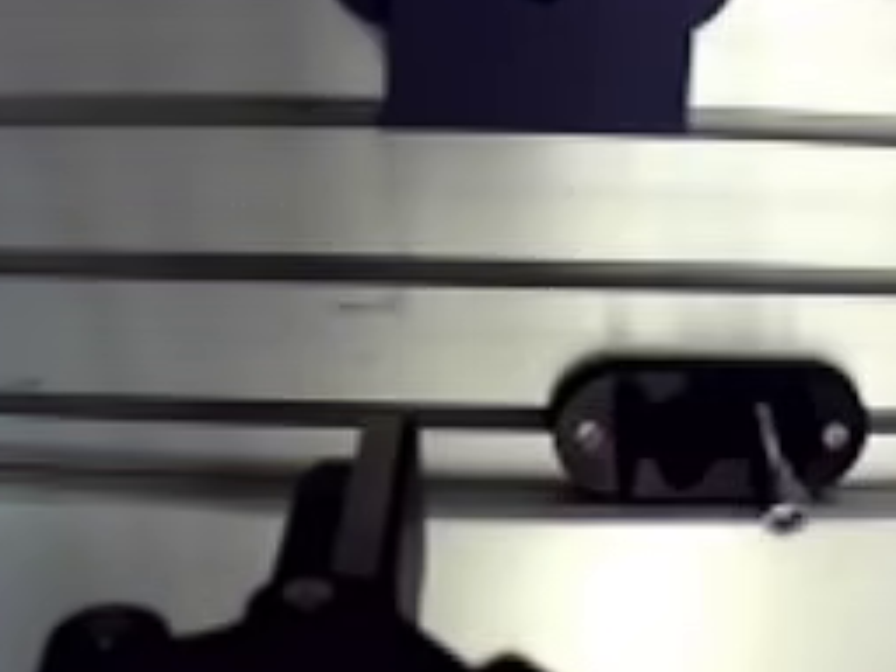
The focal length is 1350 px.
Which of the dark blue block and the bolt is the camera farther from?

the bolt

the small black cradle, width

4.8 cm

How long is the small black cradle, as best you can tell?

10.5 cm

